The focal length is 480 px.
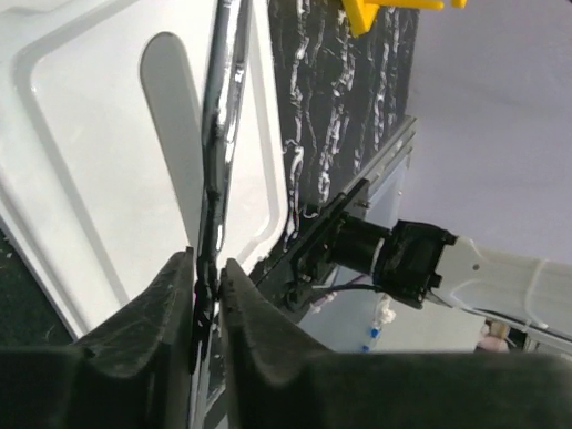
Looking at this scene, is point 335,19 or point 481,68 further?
point 481,68

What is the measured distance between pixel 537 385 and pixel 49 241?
0.722ft

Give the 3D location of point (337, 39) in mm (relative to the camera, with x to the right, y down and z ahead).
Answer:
(48, -167, 463)

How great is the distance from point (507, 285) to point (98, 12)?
42.6 cm

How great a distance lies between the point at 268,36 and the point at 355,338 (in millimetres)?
687

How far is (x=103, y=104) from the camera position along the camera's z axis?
0.707 ft

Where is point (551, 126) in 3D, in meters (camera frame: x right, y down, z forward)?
(0.356, -0.120, 0.706)

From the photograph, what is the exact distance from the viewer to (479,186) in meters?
0.806

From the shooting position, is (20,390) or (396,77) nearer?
(20,390)

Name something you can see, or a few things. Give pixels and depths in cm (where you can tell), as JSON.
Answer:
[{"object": "thin metal rod", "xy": [226, 94]}, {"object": "white lid", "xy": [83, 94], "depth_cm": 20.4}]

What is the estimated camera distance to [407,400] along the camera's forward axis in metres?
0.034

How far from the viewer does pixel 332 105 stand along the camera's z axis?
1.642ft

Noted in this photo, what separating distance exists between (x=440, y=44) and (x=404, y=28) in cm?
10.0

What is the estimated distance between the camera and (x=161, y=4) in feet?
0.756

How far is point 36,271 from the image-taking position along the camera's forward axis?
0.702ft

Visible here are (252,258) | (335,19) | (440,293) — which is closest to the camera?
(252,258)

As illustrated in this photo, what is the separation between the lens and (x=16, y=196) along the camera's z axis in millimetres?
191

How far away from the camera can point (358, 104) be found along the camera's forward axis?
1.858 ft
